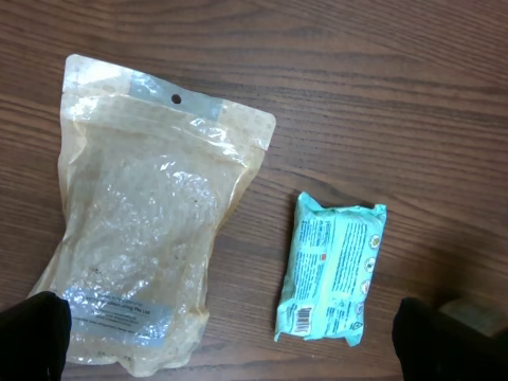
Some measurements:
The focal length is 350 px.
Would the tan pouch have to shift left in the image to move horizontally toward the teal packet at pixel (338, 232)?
no
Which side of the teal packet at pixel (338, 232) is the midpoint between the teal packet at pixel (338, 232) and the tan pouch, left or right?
left
